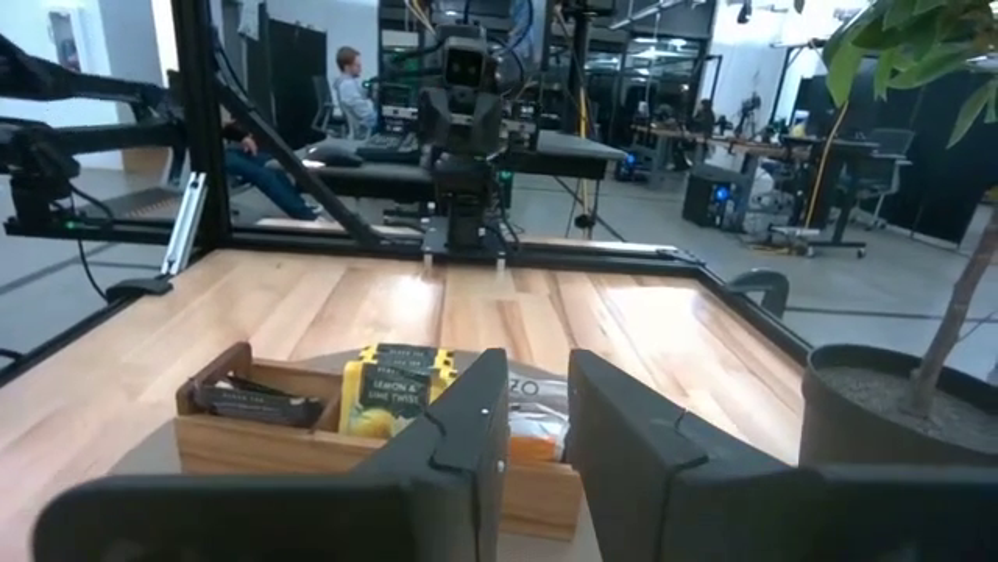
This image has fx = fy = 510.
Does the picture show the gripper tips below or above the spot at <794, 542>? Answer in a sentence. The gripper tips appear above the spot at <794, 542> in the picture.
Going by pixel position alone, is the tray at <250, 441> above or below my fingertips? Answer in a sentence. In the picture, the tray at <250, 441> is below the fingertips.
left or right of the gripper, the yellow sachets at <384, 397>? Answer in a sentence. For alignment with the yellow sachets at <384, 397>, the direction of travel is left.
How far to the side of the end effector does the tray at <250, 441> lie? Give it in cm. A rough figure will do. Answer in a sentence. To line the gripper up with the tray at <250, 441>, it needs to move 15cm to the left.
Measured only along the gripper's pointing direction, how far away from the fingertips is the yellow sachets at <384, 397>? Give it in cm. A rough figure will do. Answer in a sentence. The axial distance from the jaws to the yellow sachets at <384, 397> is 17cm.
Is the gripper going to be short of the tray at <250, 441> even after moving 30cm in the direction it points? no
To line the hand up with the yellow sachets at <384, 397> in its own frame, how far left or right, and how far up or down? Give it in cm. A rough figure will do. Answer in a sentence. To center the yellow sachets at <384, 397> on the tool axis, the gripper moves 8cm to the left and 12cm down.
